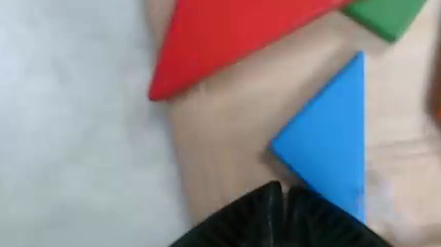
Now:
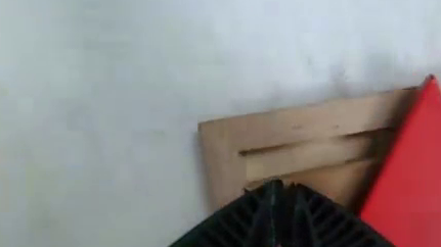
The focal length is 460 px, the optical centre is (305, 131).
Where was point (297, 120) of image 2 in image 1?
out of view
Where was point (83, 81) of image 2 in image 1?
out of view
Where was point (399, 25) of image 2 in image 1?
out of view
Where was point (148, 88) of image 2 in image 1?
out of view
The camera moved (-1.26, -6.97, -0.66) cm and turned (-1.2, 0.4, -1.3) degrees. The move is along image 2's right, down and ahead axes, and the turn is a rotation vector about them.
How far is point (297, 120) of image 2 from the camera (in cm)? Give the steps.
In image 1: out of view, so can't triangulate
Estimated depth ≈ 12.8 cm
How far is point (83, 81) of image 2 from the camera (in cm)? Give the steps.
In image 1: out of view, so can't triangulate
Estimated depth ≈ 13.8 cm
